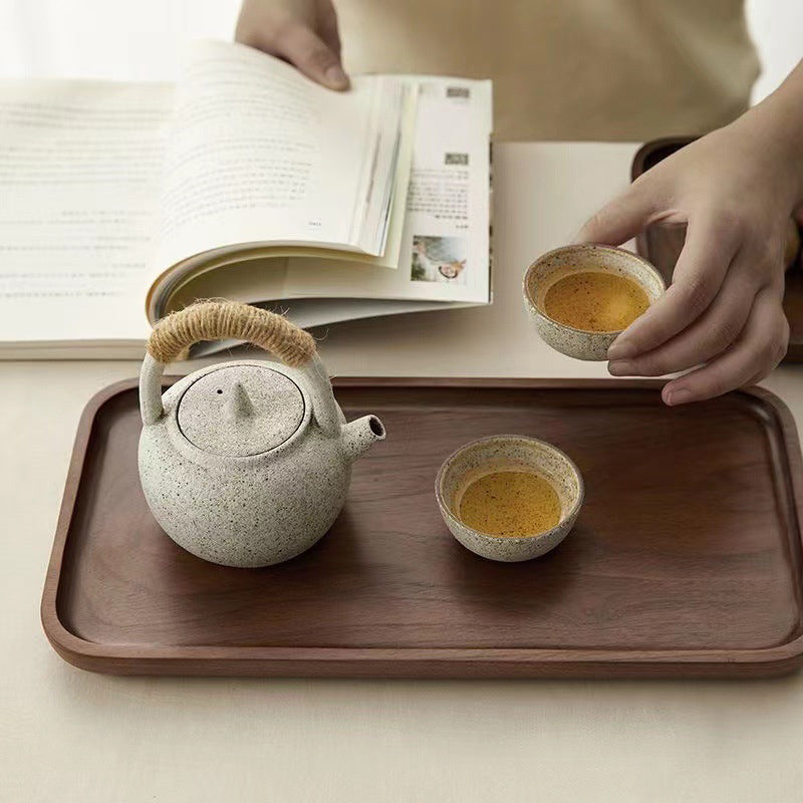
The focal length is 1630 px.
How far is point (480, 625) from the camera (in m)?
0.779
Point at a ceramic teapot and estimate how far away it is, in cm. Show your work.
Location: (245, 440)
Edges: (211, 301), (275, 562)
Size in the image = √((275 − 211)² + (562 − 301)²) = 269 px
Real size ≈ 12.6 cm
Distance = focal length × real size ÷ size in the image = 1630 × 12.6 ÷ 269 = 76.3 cm
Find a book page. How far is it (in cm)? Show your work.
Location: (273, 158)
Edges: (165, 164), (395, 148)
Size in the image = √((395 − 165)² + (164 − 148)²) = 231 px
Real size ≈ 13.6 cm
Distance = focal length × real size ÷ size in the image = 1630 × 13.6 ÷ 231 = 96.0 cm
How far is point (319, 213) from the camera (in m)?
0.918
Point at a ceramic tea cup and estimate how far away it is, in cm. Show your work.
Location: (508, 462)
Edges: (435, 487), (582, 498)
Size in the image = √((582 − 435)² + (498 − 487)²) = 147 px
Real size ≈ 7.4 cm
Distance = focal length × real size ÷ size in the image = 1630 × 7.4 ÷ 147 = 82.1 cm
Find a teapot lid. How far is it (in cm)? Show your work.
Location: (240, 411)
Edges: (177, 418), (303, 403)
Size in the image = √((303 − 177)² + (418 − 403)²) = 127 px
Real size ≈ 6.0 cm
Distance = focal length × real size ÷ size in the image = 1630 × 6.0 ÷ 127 = 77.0 cm
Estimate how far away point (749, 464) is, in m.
0.852
